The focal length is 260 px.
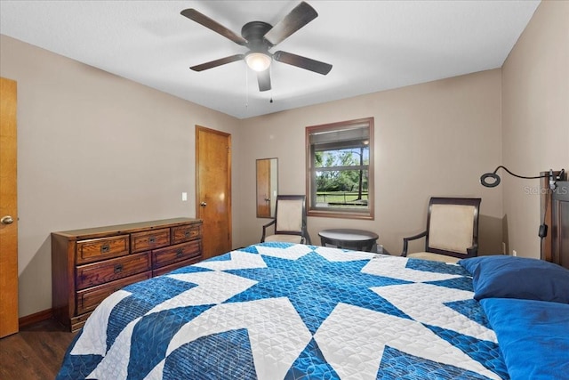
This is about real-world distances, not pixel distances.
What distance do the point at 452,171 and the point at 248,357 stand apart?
127 inches

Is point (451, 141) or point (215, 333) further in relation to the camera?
point (451, 141)

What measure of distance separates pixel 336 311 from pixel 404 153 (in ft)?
9.34

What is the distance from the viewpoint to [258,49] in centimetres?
212

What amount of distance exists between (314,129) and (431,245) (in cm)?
230

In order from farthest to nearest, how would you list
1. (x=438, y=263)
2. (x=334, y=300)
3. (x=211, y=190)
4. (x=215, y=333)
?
(x=211, y=190) > (x=438, y=263) > (x=334, y=300) > (x=215, y=333)

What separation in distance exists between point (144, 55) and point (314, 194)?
9.46 feet

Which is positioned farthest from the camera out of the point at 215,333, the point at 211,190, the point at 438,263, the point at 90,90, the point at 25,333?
the point at 211,190

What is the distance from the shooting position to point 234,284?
141 cm

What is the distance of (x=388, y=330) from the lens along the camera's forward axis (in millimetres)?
946

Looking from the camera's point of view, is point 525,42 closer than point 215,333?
No

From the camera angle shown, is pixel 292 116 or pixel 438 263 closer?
pixel 438 263

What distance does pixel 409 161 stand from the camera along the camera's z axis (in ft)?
11.0

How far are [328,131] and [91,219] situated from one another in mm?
3271

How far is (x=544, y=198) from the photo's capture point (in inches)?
68.6

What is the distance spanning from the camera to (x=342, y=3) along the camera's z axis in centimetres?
185

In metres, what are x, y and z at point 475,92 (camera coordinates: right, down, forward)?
(2.21, -1.12, 2.96)

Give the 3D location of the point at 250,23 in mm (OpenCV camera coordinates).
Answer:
(-273, -1327, 2035)

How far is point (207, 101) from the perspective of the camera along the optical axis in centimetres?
385

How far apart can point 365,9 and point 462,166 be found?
217cm

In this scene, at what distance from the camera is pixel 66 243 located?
7.36 ft

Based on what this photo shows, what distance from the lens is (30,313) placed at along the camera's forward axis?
7.64 feet

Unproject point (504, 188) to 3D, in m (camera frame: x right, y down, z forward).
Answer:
(2.44, -0.02, 2.83)
